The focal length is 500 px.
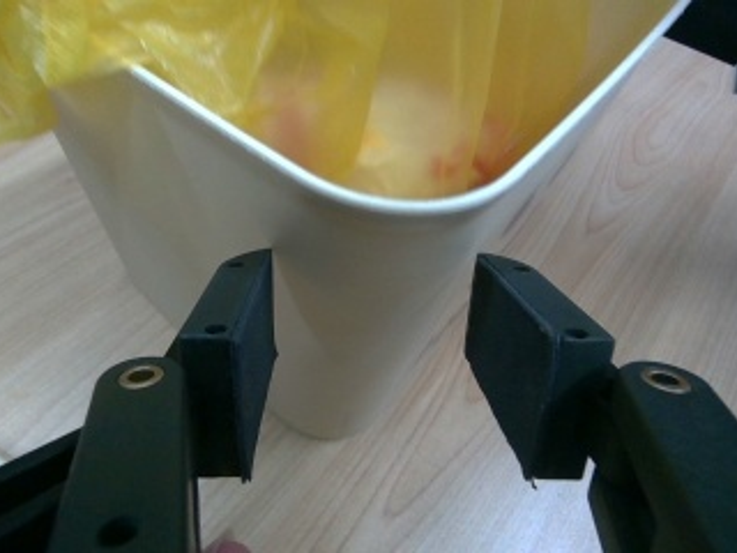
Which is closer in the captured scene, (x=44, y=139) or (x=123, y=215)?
(x=123, y=215)

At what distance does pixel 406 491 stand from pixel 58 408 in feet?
0.456

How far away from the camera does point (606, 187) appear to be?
0.305 m

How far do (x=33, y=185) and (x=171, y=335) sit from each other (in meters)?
0.121

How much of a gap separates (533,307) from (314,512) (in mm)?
137

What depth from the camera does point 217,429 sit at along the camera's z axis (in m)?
0.074

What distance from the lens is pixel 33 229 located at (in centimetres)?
23.1

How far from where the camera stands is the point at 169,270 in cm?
17.7

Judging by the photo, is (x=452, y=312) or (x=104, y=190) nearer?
(x=104, y=190)

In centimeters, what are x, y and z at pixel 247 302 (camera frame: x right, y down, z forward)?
(-2.0, 0.4, 8.0)

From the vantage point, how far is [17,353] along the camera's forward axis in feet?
0.641

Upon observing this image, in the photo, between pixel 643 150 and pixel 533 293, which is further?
pixel 643 150

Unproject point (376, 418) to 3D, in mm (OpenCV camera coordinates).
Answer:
(3, 56, 198)

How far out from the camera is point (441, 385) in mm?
217

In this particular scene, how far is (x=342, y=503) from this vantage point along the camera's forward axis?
0.184m

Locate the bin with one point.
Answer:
[369,266]

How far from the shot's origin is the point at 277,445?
0.629 ft

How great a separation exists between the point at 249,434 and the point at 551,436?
4.6 centimetres
